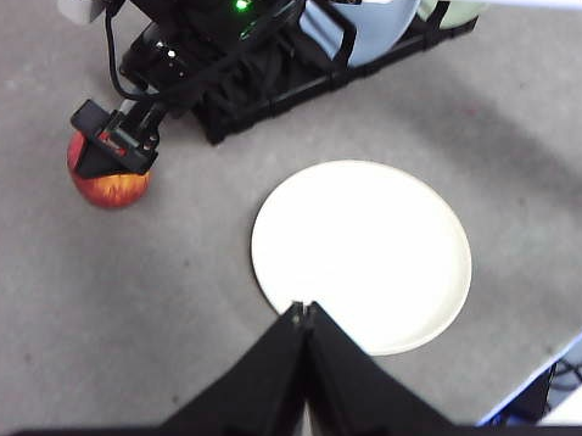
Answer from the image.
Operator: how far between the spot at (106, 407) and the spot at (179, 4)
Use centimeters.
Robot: 30.3
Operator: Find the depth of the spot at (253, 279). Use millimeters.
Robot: 505
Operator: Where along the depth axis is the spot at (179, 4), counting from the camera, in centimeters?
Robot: 36.6
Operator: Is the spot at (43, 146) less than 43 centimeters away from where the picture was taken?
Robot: no
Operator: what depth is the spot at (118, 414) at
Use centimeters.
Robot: 43.3
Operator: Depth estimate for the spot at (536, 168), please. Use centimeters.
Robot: 60.1
